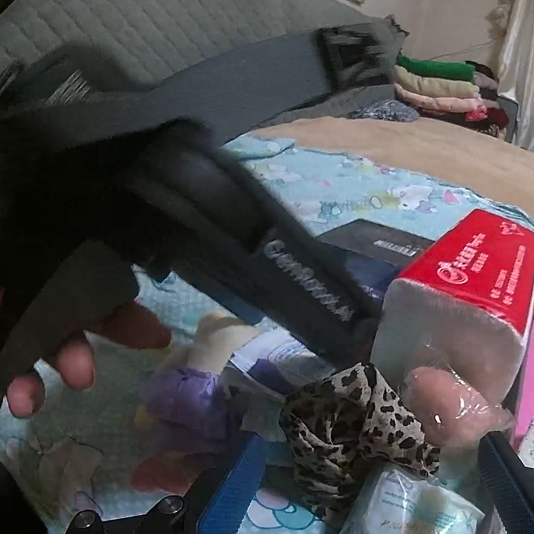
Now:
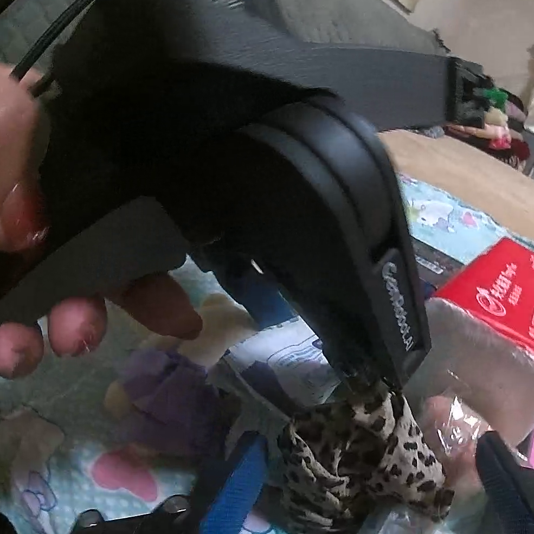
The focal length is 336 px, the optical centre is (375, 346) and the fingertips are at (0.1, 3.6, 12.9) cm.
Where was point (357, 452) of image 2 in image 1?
[346, 422]
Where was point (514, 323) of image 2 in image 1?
[475, 288]
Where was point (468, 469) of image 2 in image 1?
[455, 431]
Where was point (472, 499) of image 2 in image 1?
[463, 458]
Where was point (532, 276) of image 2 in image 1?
[501, 241]
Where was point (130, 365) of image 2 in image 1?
[150, 385]
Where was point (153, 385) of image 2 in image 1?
[170, 397]
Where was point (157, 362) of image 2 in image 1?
[172, 378]
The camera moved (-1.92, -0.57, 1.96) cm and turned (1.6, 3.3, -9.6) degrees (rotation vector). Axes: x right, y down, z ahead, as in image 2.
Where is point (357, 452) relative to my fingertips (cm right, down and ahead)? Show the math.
Match in image 1: (346, 422)
Lens distortion: small
With the camera's turn undone = (346, 422) rotated by (-1.6, -3.3, 9.6) degrees = (313, 425)
Parallax in x = 313 - 357 = -44 px
Pixels from centre = 313 - 375 = -62 px
Depth = (focal length * move right - pixels from centre * move ahead) / parallax = (336 * (-1.92) - (-62) * 1.96) / (-44) = (-645.12 - (-121.52)) / (-44) = -523.6 / (-44) = 11.9 cm
Right of the camera ~ -0.6 cm
Down from the camera ~ 3.9 cm
From the fingertips = (right, down, depth) - fingertips = (-0.6, 3.9, 11.9) - (0.1, 3.6, 12.9) = (-0.7, 0.3, -1.0) cm
Between the fingers? yes
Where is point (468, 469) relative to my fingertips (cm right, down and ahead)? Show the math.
Match in image 1: (455, 431)
Lens distortion: too large to triangulate
Estimated depth ~ 12.1 cm
Right of the camera ~ 3.6 cm
Down from the camera ~ 4.8 cm
From the fingertips = (right, down, depth) - fingertips = (3.6, 4.8, 12.1) - (0.1, 3.6, 12.9) = (3.5, 1.2, -0.8) cm
Between the fingers? maybe
